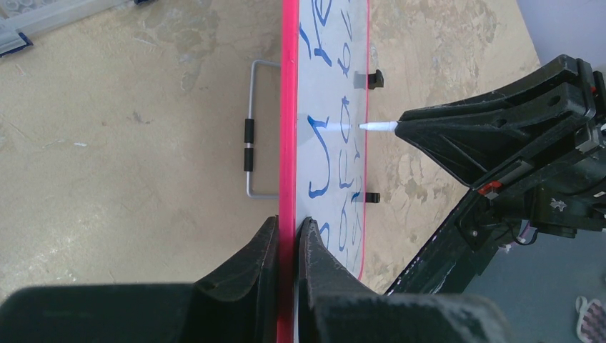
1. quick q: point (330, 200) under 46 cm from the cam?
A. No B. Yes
B
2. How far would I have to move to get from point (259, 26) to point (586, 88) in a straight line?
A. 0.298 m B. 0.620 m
A
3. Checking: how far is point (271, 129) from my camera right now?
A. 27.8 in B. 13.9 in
B
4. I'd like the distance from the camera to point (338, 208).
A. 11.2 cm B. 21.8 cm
B
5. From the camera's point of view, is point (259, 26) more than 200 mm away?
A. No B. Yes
B
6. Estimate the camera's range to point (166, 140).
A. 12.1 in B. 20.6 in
A
